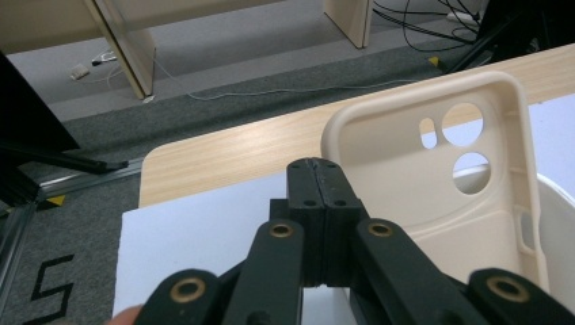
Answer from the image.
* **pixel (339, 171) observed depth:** 97 millimeters
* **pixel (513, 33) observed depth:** 1186 millimeters
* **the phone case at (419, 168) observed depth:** 121 millimeters
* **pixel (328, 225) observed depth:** 78 millimeters
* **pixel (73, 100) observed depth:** 1549 millimeters
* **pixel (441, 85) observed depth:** 112 millimeters
